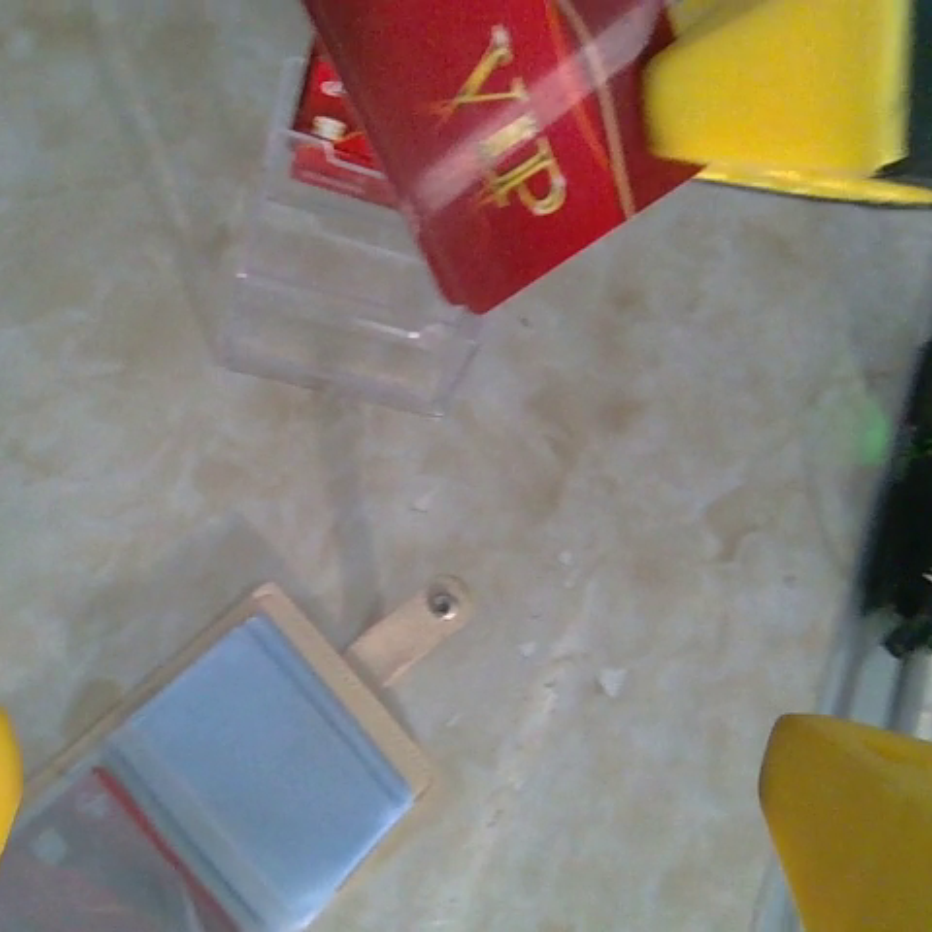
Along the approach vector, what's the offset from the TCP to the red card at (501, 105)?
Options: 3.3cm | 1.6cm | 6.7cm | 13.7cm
6.7cm
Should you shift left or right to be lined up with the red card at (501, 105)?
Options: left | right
right
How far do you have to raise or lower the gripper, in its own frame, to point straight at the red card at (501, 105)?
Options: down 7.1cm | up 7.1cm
up 7.1cm
